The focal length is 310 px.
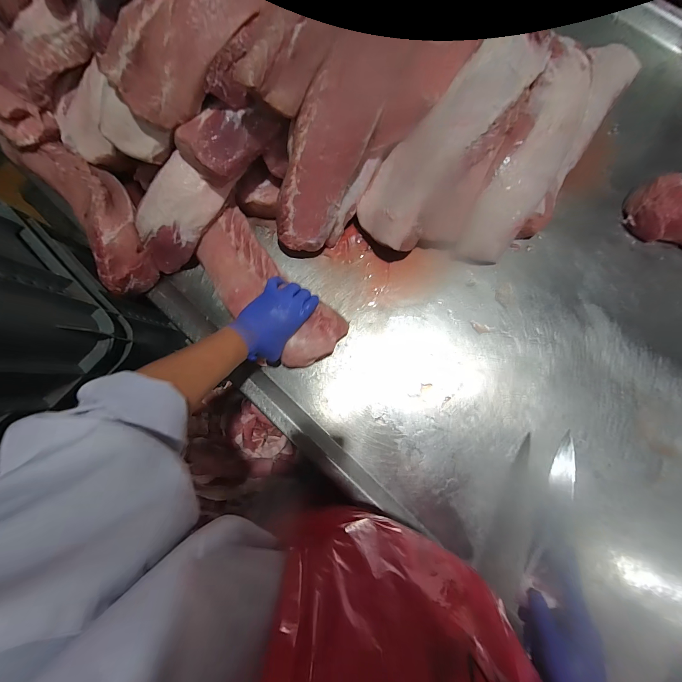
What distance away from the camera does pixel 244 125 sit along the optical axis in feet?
1.581

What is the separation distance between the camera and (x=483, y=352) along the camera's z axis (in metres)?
0.578

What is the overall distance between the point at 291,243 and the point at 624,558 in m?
0.795

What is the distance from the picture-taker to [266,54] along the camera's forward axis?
399 mm

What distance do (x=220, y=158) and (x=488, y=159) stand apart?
1.446 feet

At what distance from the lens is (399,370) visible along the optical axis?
1.916ft

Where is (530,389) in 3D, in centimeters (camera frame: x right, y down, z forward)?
(34.8, 8.9, 56.3)

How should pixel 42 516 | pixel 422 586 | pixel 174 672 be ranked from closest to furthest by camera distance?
pixel 174 672 → pixel 42 516 → pixel 422 586

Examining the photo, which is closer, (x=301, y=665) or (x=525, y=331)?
(x=301, y=665)

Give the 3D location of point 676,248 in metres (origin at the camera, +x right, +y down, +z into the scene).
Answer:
(0.630, -0.173, 0.576)

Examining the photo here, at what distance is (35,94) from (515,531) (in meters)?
1.164

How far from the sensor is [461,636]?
0.234m

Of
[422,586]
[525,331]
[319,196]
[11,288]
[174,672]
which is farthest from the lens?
[525,331]

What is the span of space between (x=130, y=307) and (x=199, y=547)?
1.801ft

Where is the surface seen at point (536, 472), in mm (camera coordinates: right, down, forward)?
(338, 228, 530)

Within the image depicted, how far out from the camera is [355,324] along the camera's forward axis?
1.969 ft

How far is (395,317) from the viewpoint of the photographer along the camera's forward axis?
60.0 cm

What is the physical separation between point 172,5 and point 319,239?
35.9cm

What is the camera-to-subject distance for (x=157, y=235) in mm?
544

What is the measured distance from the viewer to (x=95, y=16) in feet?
1.540

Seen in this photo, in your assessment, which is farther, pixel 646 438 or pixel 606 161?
pixel 606 161

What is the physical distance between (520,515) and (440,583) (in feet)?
1.056
